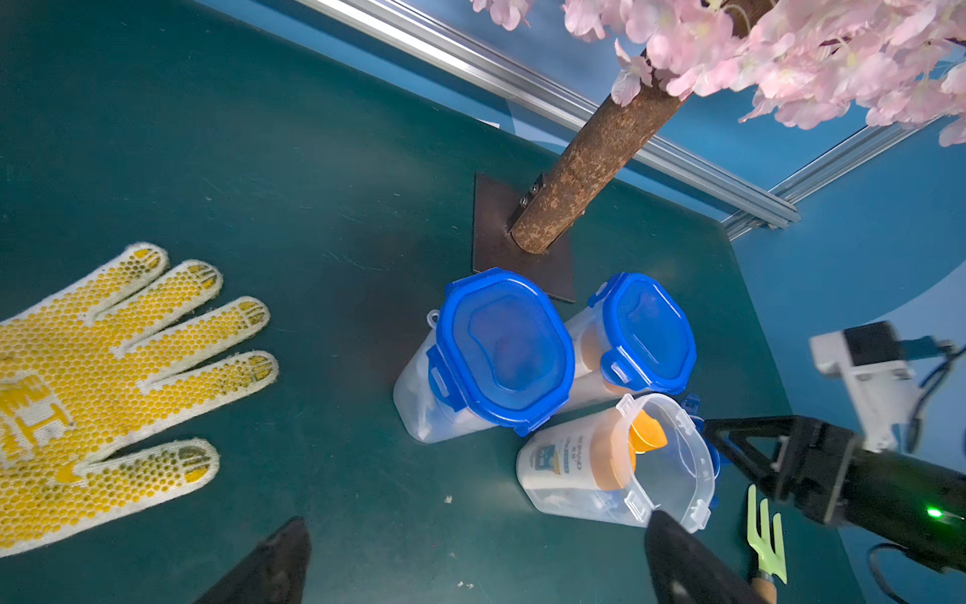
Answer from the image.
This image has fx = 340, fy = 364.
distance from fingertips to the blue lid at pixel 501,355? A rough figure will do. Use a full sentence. The distance from the fingertips to the blue lid at pixel 501,355 is 10cm.
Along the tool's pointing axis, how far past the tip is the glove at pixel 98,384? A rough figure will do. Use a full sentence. Along the tool axis, the glove at pixel 98,384 sits beyond the tool tip by 11cm.
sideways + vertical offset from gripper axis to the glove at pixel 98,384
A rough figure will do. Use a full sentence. The in-plane displacement from the gripper axis to the glove at pixel 98,384 amounts to 24cm to the left and 4cm down.
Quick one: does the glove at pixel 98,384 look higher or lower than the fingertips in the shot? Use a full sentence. The glove at pixel 98,384 is higher in the shot.
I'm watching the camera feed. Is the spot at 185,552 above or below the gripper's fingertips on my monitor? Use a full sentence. The spot at 185,552 appears below the gripper's fingertips in the photo.
